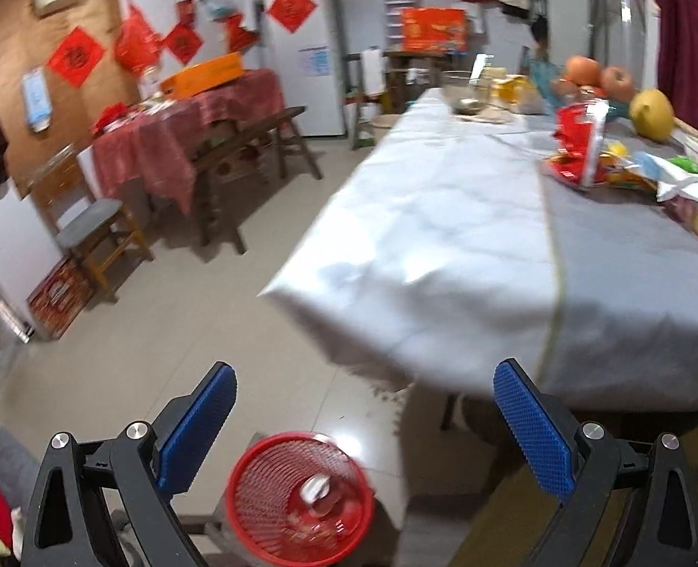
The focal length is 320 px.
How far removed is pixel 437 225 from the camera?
0.891 ft

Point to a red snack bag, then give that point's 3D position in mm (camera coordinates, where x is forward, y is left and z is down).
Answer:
(581, 134), at (256, -260, -167)

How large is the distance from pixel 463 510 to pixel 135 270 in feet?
6.252

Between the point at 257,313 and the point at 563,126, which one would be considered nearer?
the point at 563,126

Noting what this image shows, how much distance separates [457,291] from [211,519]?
24.33 inches

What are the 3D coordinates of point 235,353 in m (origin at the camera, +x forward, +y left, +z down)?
(1.071, 0.407, 0.249)

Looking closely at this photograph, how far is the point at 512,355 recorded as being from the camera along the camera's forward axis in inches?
7.98

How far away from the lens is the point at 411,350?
0.715 feet

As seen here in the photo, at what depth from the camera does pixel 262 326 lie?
1.147 meters

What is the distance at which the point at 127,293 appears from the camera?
1416 millimetres

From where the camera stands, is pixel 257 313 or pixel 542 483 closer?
pixel 542 483

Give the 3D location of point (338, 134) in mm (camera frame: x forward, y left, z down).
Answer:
(2444, 101, -1242)

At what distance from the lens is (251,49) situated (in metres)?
2.209

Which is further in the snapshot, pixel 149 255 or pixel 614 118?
pixel 149 255

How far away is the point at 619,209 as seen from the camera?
257 mm

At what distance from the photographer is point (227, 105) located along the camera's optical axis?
51.56 inches

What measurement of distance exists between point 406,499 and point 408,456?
4.96 inches

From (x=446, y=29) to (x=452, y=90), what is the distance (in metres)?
1.710
